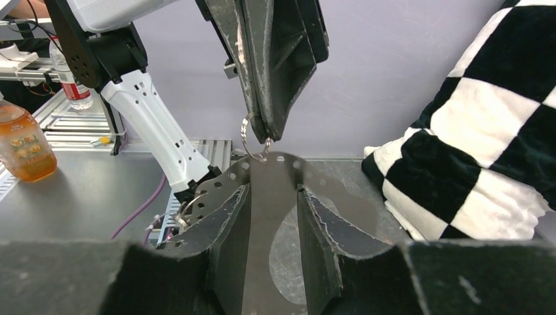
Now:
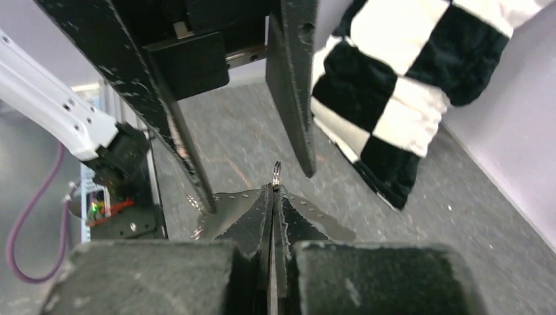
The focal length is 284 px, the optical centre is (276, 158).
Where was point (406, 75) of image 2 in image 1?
[491, 168]
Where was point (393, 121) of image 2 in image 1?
[476, 214]
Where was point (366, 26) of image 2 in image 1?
[447, 119]
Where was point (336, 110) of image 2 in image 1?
[410, 195]
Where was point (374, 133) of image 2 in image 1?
[452, 224]
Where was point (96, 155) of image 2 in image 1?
[187, 187]
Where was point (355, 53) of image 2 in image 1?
[435, 141]
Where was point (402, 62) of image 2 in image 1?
[487, 155]
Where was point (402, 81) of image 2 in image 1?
[487, 174]
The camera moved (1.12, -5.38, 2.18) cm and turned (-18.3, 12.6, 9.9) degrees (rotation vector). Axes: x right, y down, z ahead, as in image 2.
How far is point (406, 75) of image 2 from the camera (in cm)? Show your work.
In image 1: (491, 168)
Lens distortion: small
Corrected for the turn = (491, 168) rotated by (18.3, -12.6, -9.9) degrees = (406, 50)
Shift in y = 50 - 75 = -25 px
Pixels from centre = 50 - 158 = -108 px
Depth = (focal length * move down - pixels from centre * move ahead) / shift = (284 * (-5.38) - (-108) * 2.18) / (-25) = (-1527.92 - (-235.44)) / (-25) = -1292.48 / (-25) = 51.7 cm
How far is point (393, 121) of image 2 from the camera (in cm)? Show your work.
In image 1: (476, 214)
Lens distortion: small
Corrected for the turn = (476, 214) rotated by (18.3, -12.6, -9.9) degrees = (393, 95)
Shift in y = 95 - 121 = -26 px
Pixels from centre = 95 - 158 = -63 px
Depth = (focal length * move down - pixels from centre * move ahead) / shift = (284 * (-5.38) - (-63) * 2.18) / (-26) = (-1527.92 - (-137.34)) / (-26) = -1390.58 / (-26) = 53.5 cm
